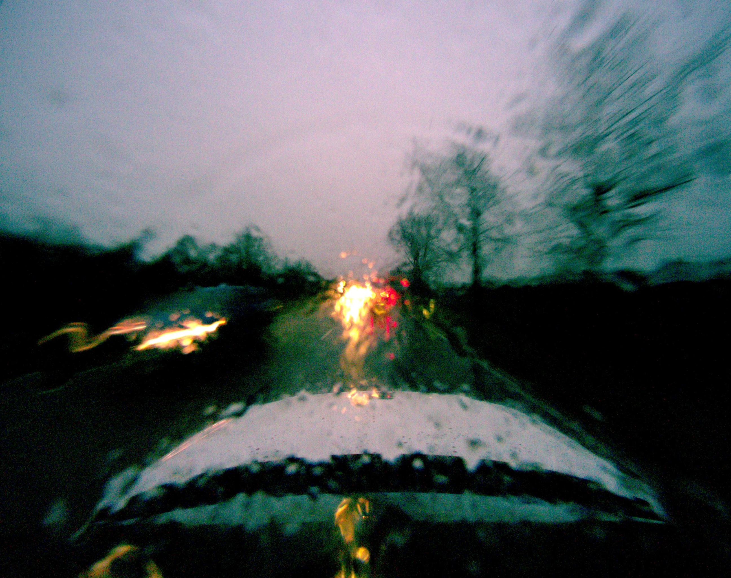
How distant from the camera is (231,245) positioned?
966 inches

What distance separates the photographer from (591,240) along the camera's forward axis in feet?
27.6

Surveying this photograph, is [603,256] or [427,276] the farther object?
[427,276]

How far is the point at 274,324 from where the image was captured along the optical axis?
325 inches

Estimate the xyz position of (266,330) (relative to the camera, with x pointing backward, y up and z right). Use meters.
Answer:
(-7.41, -1.14, -2.81)

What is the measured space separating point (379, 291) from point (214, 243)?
12901 millimetres

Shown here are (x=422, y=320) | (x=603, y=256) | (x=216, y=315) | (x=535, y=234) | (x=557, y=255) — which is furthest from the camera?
(x=422, y=320)

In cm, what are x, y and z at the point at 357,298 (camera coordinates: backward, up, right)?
(-4463, -176, -211)

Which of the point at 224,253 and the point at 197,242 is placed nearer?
the point at 197,242

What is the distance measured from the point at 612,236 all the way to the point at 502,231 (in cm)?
504

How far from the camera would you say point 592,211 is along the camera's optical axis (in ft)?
27.7

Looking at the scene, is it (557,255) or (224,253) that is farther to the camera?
(224,253)

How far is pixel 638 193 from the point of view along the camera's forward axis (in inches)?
251

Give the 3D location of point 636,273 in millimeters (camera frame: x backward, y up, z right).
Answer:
(-7200, 366, 6989)

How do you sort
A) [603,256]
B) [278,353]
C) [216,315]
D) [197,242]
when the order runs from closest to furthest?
[216,315], [278,353], [603,256], [197,242]

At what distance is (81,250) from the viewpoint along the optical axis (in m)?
10.0

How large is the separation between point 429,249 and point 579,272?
1881 cm

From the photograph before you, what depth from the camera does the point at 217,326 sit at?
18.5ft

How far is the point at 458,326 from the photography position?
35.6ft

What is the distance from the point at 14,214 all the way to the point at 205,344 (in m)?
9.14

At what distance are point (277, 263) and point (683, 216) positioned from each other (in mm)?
29714

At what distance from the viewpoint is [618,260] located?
7.12 meters

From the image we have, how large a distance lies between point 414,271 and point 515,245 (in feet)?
60.9
